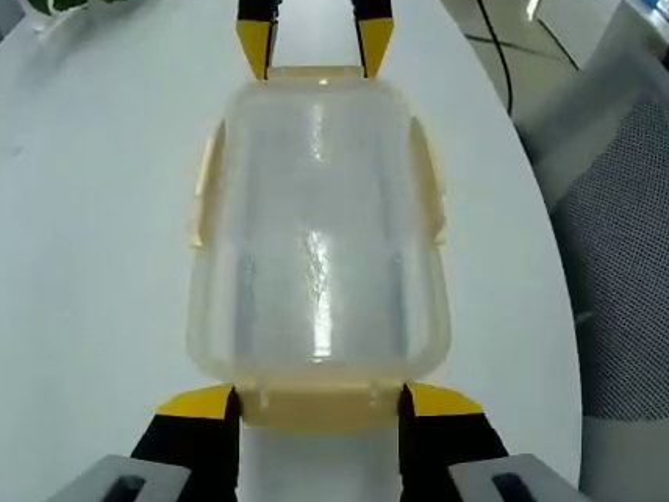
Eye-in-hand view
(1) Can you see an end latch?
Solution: Yes.
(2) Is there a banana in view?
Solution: No.
